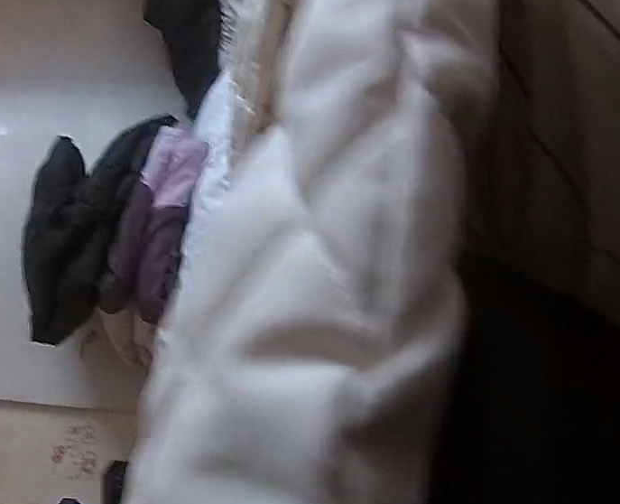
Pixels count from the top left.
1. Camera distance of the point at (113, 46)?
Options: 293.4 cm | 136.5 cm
136.5 cm
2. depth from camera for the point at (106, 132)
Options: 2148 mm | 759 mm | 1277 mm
1277 mm
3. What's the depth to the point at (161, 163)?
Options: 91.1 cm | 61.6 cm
91.1 cm
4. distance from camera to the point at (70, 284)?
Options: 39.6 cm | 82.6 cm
82.6 cm
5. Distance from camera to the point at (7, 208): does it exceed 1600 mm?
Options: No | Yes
No
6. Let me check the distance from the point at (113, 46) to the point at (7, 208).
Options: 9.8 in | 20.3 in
20.3 in
